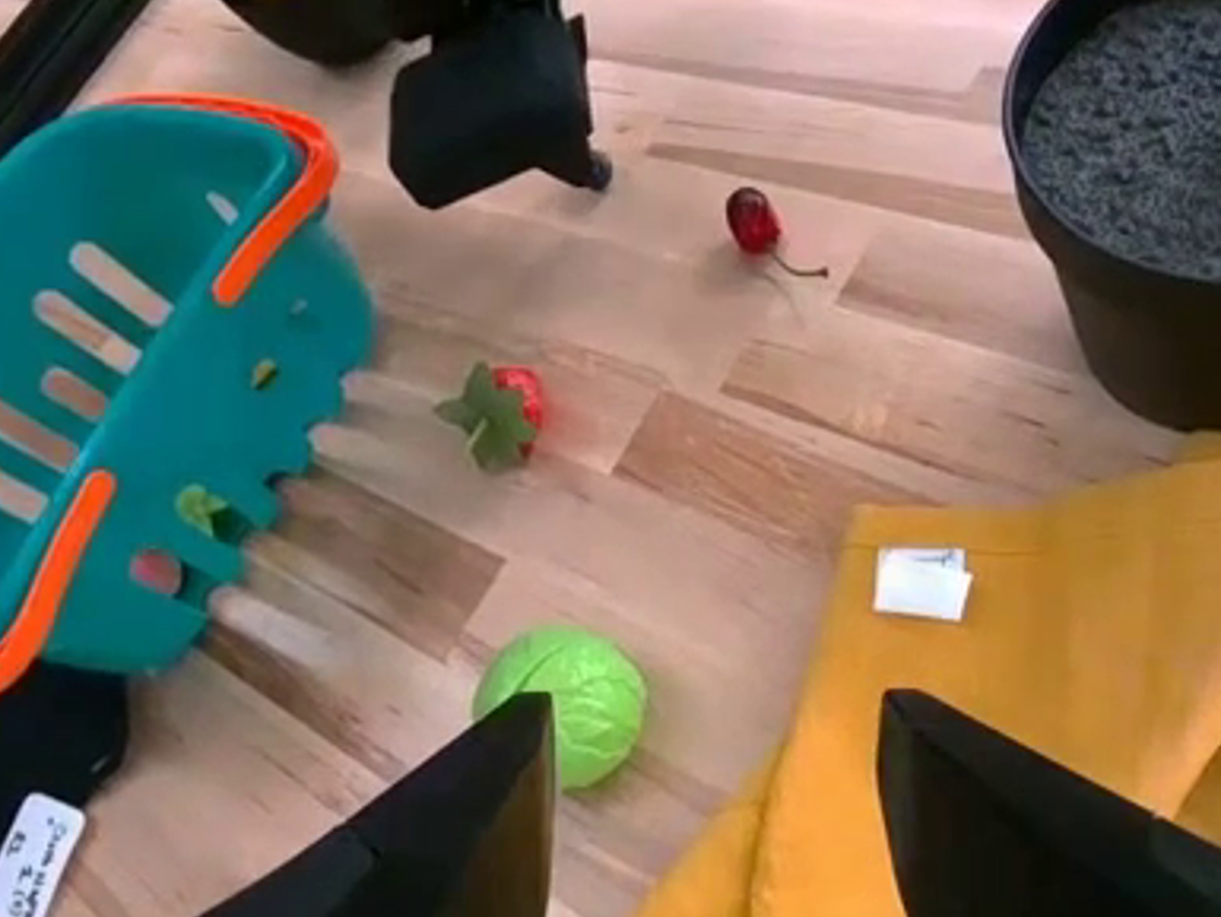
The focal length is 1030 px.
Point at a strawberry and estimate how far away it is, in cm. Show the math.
Position in the image: (496, 410)
Opposite edges: (471, 447), (534, 372)
Apparent size = sqrt((534 - 471)^2 + (447 - 372)^2) = 98 px
Physical size ≈ 3.6 cm
Distance from the camera = focal length * physical size / apparent size = 1030 * 3.6 / 98 = 37.8 cm
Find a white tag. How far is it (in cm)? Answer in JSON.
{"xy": [33, 864], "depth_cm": 39.0}
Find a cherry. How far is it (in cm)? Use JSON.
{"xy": [756, 220], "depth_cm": 37.9}
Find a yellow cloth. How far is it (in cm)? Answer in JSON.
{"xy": [1121, 747], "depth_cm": 25.2}
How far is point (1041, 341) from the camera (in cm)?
33.6
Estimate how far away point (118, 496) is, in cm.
33.8
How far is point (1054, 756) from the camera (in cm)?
26.3
